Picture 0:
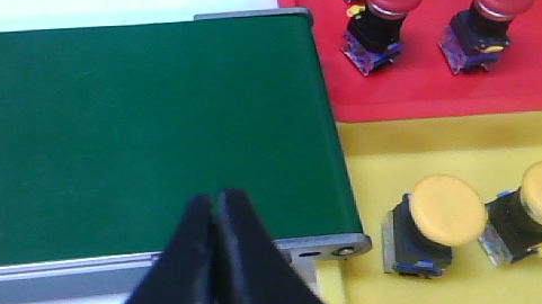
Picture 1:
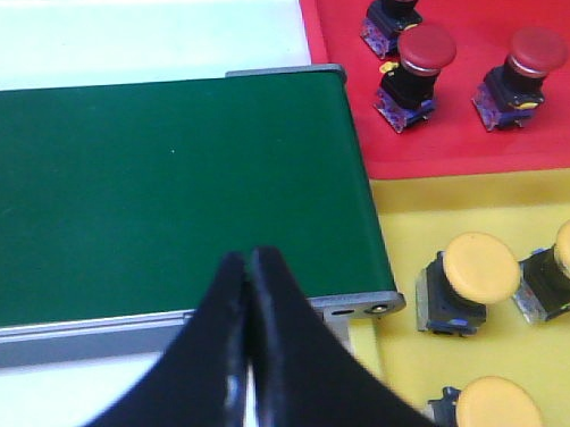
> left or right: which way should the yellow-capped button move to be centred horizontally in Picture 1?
left
